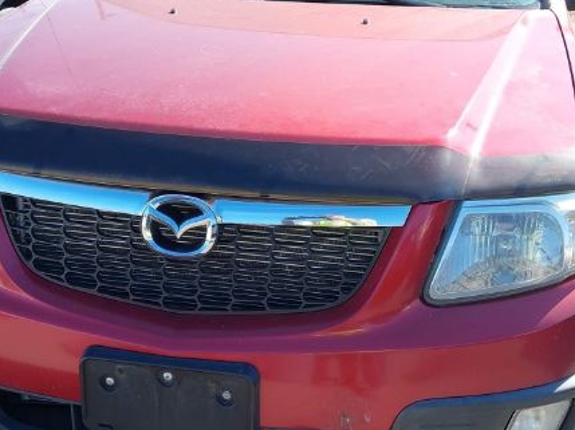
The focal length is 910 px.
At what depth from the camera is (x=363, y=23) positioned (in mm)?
2681

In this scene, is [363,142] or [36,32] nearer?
[363,142]

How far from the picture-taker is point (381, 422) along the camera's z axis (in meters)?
1.92

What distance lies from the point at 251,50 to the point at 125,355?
911 millimetres

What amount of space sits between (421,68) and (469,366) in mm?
803

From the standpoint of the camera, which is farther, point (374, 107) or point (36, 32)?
point (36, 32)

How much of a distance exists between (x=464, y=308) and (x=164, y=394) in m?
0.65

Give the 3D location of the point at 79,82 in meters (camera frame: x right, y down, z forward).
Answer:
(-0.51, -0.32, 2.21)

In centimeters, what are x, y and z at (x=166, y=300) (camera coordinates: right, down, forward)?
(-26, 19, 200)

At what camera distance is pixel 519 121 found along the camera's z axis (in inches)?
82.8

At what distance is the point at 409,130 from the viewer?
6.51 feet

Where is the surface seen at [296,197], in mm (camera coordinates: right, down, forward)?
(19, -36, 1871)

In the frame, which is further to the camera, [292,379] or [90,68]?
[90,68]

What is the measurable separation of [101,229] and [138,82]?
0.41m

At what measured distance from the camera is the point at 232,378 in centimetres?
189

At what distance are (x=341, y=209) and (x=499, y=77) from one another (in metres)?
0.69

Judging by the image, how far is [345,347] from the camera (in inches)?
74.1

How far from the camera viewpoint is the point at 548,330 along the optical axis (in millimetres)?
1916

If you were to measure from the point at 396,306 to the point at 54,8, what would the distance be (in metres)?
1.59

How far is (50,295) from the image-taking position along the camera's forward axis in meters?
2.02

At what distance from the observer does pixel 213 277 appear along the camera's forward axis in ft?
6.45
